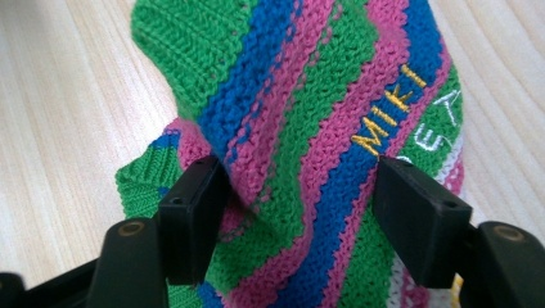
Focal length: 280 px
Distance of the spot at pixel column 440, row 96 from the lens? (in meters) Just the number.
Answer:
0.090
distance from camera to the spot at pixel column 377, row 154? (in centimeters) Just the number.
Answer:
8.9
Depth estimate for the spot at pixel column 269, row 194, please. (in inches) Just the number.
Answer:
3.1
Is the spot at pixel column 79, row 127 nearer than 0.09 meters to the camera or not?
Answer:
No.
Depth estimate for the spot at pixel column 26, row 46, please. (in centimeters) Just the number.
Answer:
14.5
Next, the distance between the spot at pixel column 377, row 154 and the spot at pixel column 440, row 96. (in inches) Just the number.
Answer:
1.1
